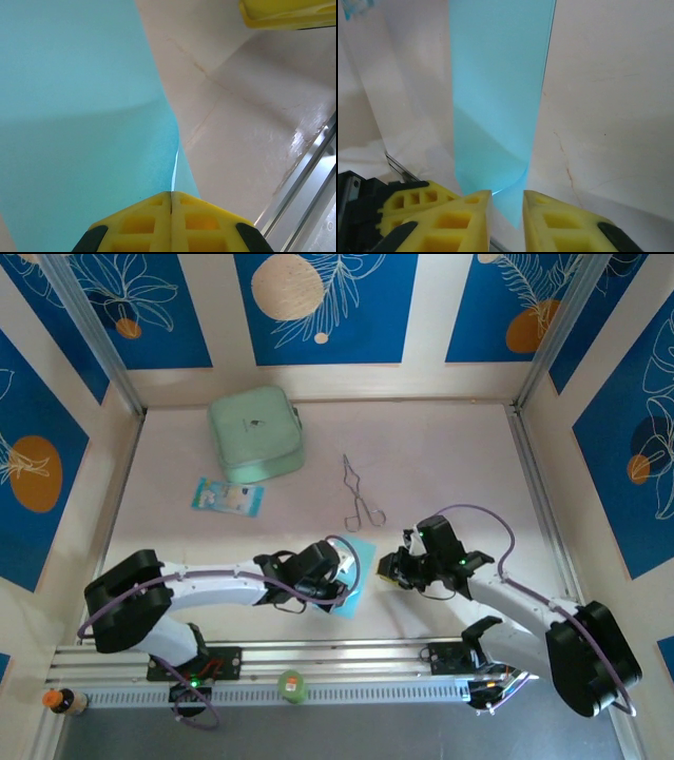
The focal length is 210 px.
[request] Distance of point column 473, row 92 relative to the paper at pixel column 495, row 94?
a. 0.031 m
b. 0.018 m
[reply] a
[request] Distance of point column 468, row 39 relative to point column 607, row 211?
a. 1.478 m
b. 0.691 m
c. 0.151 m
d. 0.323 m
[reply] c
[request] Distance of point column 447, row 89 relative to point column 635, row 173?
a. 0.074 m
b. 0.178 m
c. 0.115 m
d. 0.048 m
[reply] b
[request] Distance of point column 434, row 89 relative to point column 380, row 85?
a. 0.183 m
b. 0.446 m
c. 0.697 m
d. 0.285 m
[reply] d
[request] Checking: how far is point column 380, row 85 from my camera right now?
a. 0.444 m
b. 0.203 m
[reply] a
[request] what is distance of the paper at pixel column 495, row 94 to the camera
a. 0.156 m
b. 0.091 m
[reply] a
